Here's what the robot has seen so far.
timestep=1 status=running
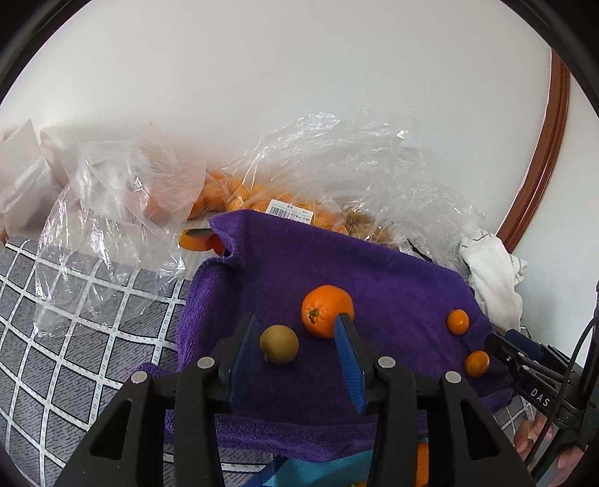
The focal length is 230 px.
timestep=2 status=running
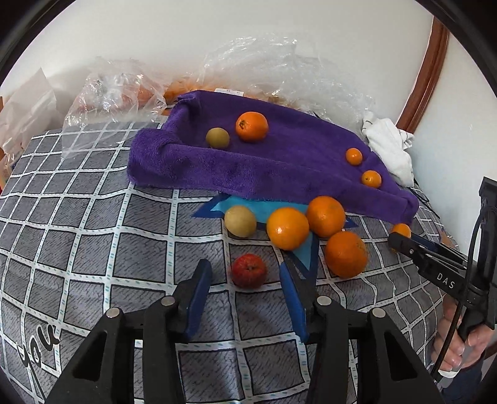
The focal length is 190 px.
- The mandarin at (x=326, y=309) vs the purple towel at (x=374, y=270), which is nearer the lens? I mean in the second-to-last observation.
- the mandarin
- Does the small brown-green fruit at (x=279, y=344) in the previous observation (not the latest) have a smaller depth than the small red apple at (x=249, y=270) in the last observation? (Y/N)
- N
